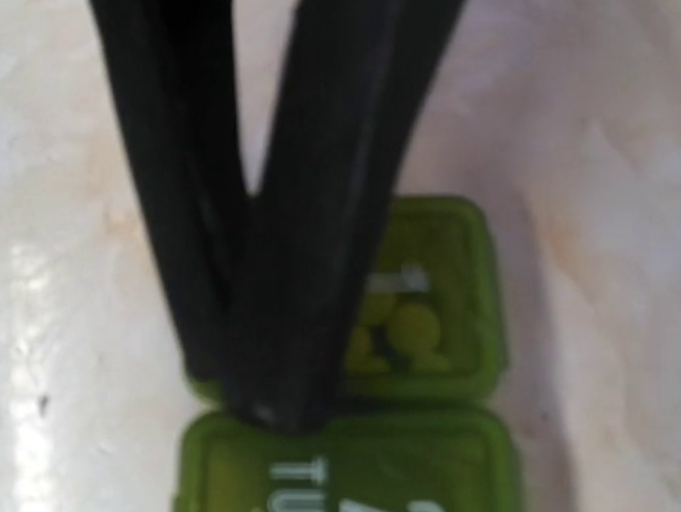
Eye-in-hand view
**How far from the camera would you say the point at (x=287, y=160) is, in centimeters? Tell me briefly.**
The distance between the lens and the point at (x=287, y=160) is 7.1cm.

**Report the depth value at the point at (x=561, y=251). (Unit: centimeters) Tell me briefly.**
From where the picture was taken, the point at (x=561, y=251) is about 12.1cm away.

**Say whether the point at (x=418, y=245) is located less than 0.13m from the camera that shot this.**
Yes.

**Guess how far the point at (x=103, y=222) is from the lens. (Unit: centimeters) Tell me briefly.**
In this image, the depth of the point at (x=103, y=222) is roughly 13.0cm.

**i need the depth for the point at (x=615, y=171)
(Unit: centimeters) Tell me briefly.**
The range from the camera to the point at (x=615, y=171) is 12.7cm.

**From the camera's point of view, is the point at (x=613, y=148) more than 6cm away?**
Yes.

